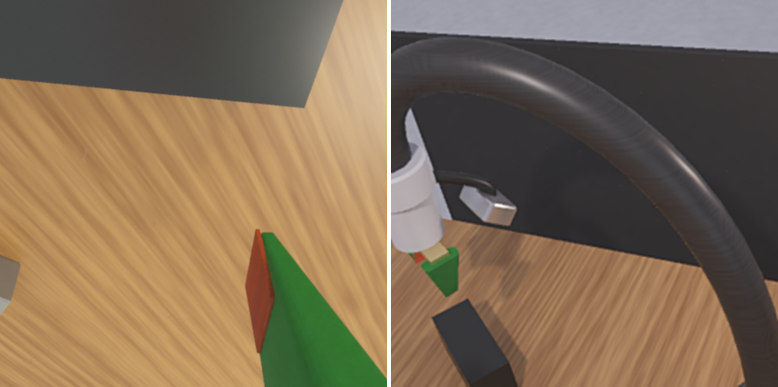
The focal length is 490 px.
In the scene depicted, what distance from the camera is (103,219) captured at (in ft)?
1.03

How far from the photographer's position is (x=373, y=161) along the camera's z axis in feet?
0.97

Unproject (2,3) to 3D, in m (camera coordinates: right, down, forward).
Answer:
(-0.064, -0.064, 0.160)

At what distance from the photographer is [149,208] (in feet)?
1.02

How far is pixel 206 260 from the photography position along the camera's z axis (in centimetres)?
34.6

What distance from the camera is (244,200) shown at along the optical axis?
31.0cm

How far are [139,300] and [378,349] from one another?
8.27 inches

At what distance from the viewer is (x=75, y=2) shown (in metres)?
0.16

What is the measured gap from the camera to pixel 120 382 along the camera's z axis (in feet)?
1.49

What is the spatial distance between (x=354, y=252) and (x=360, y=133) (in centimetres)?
10.1

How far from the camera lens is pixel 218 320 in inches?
15.52

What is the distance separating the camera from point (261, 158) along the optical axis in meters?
0.29

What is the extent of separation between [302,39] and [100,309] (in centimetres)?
27.3

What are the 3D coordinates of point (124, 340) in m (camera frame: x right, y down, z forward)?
(-0.058, 0.124, 0.409)

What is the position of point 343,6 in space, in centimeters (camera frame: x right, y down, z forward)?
(6.8, -8.6, 23.3)
